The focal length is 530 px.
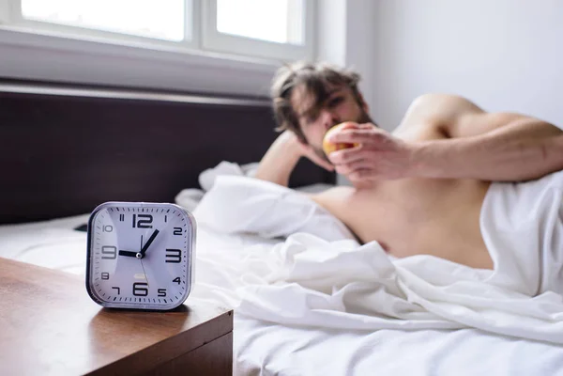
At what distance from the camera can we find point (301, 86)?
1.46 meters

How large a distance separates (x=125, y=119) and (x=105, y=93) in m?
0.09

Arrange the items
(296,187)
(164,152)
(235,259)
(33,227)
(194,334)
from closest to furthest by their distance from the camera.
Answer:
(194,334) < (235,259) < (33,227) < (164,152) < (296,187)

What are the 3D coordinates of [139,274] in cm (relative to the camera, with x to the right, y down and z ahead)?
(-15, 9, 56)

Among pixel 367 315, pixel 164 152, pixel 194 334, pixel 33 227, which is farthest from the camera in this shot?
pixel 164 152

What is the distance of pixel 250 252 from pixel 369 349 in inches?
18.3

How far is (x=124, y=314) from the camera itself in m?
0.53

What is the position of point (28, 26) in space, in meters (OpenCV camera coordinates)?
(-0.70, -0.45, 1.47)

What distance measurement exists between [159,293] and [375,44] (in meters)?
2.02

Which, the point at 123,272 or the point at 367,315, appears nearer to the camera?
the point at 123,272

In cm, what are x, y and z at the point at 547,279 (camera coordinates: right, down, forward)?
(45, 15, 90)

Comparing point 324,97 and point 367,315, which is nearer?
point 367,315

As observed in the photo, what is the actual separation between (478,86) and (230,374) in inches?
70.9

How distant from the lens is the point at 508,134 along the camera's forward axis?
3.61 feet

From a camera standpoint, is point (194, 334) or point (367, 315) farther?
point (367, 315)

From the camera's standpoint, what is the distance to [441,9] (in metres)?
2.11

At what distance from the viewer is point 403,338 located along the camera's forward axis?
69 cm

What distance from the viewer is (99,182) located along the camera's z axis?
142cm

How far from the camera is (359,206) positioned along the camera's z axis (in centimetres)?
128

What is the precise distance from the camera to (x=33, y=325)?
0.48 meters

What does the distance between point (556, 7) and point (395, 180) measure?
109cm

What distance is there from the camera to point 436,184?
1.17 m

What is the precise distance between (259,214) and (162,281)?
2.48ft
